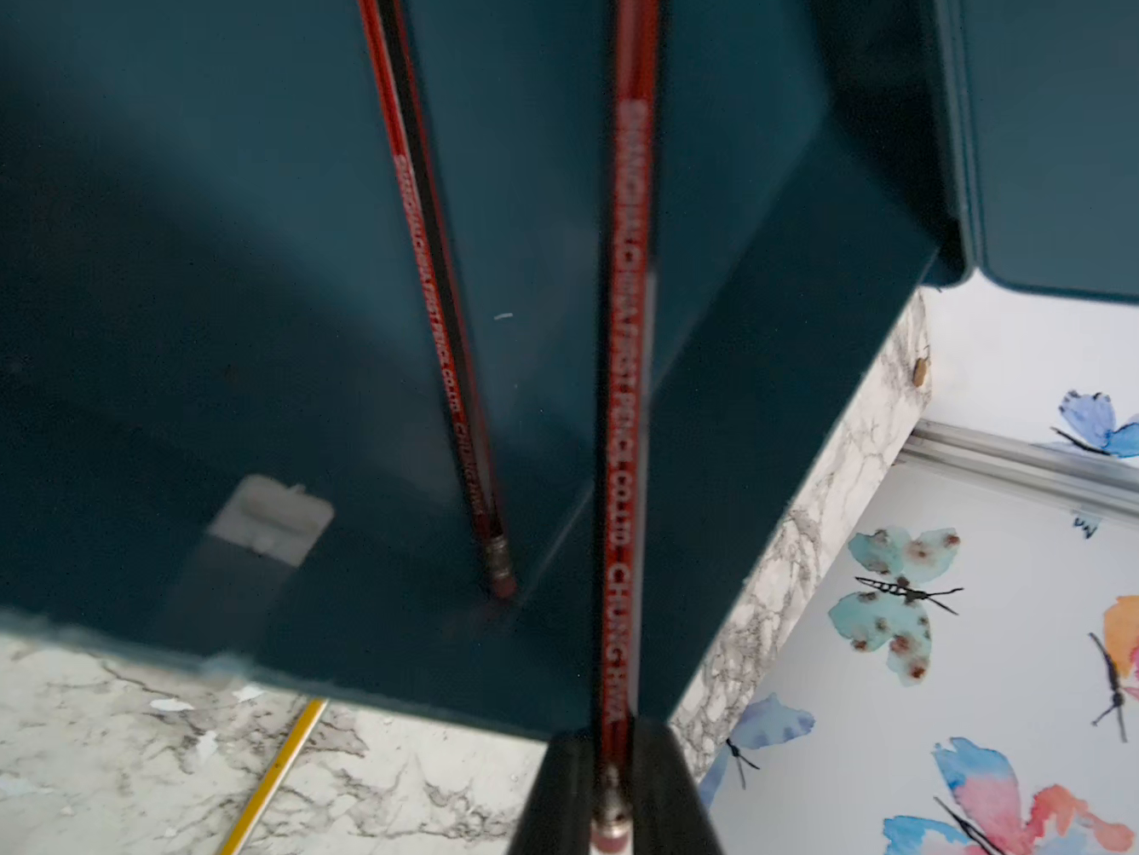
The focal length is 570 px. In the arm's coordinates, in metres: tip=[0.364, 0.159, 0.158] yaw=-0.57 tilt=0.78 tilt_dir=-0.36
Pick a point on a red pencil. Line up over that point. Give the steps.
Red pencil: at (629, 376)
Going straight down, the gripper lands at: (600, 766)
Gap right in the picture ≈ 0.001 m
Gap up in the picture ≈ 0.061 m
Picture right, in the arm's axes = (cos(yaw), sin(yaw)) = (cos(-0.57), sin(-0.57)) = (0.842, -0.540)
Picture up, in the arm's axes = (-sin(yaw), cos(yaw)) = (0.540, 0.842)
Move = gap right × picture right + gap up × picture up = 0.001 × (0.842, -0.540) + 0.061 × (0.540, 0.842) = (0.034, 0.051) m
New position = tip + move = (0.364, 0.159) + (0.034, 0.051) = (0.398, 0.210) m
Length of the move = √(0.034² + 0.051²) = 0.061 m
Lined up already (within 0.02 m)? 0.061 ≥ 0.02, so no
